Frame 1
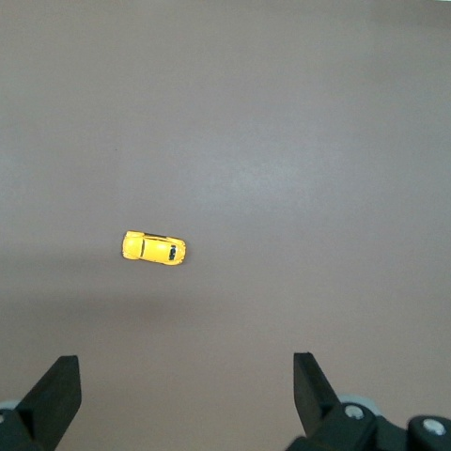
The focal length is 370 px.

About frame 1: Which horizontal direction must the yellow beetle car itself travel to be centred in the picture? right
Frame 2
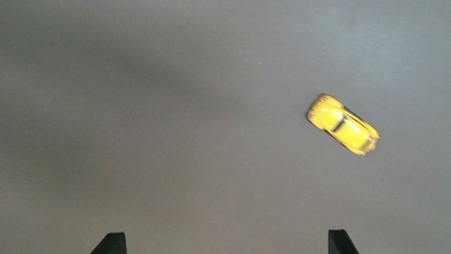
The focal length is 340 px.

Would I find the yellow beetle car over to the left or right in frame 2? right
